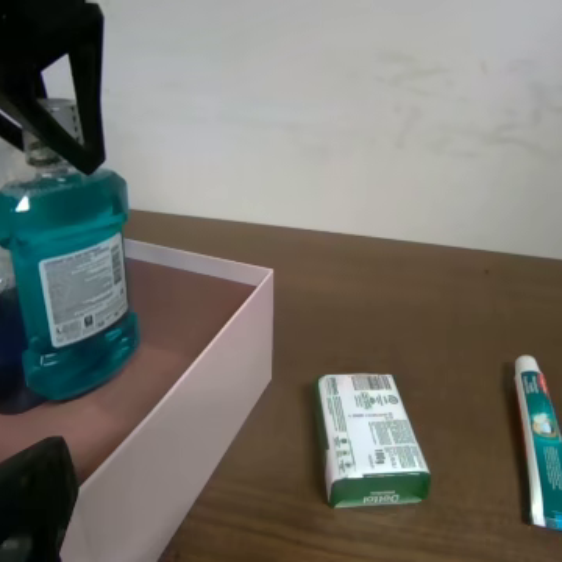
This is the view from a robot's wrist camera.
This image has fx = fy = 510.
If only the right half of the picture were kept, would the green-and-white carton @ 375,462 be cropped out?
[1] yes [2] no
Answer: 2
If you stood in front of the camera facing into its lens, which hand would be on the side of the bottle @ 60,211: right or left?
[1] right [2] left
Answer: 1
